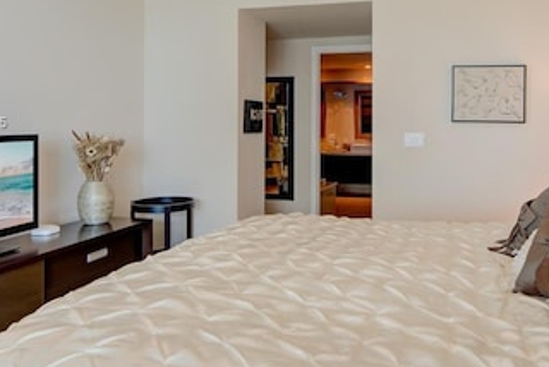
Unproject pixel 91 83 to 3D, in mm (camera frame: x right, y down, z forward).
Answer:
(-1368, -789, 3768)

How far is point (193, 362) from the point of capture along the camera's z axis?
1.10 metres

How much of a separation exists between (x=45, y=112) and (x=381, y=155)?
7.84ft

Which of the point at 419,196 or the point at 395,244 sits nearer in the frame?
the point at 395,244

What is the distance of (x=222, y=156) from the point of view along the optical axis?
4.15 meters

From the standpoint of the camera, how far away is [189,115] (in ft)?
13.8

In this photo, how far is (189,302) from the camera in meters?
1.42

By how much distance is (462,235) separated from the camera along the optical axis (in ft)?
6.98

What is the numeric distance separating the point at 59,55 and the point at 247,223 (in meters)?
2.03

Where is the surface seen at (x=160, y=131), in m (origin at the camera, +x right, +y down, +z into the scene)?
(-0.97, -0.48, 4.31)

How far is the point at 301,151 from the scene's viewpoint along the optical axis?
5614 mm

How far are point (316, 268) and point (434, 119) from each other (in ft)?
7.07

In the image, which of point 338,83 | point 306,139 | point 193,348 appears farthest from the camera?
point 338,83

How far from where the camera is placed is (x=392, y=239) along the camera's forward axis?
84.0 inches

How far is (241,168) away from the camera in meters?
4.18

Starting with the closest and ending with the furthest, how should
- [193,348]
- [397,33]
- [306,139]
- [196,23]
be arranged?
[193,348], [397,33], [196,23], [306,139]

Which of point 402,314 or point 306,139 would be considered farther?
point 306,139

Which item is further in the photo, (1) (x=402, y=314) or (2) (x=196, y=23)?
(2) (x=196, y=23)

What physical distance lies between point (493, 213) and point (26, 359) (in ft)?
9.98

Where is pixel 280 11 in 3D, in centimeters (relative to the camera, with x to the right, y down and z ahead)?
(6, -148, 394)

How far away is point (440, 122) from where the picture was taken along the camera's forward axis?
11.2 feet

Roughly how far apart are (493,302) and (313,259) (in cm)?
68

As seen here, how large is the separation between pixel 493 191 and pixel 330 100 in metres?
5.87
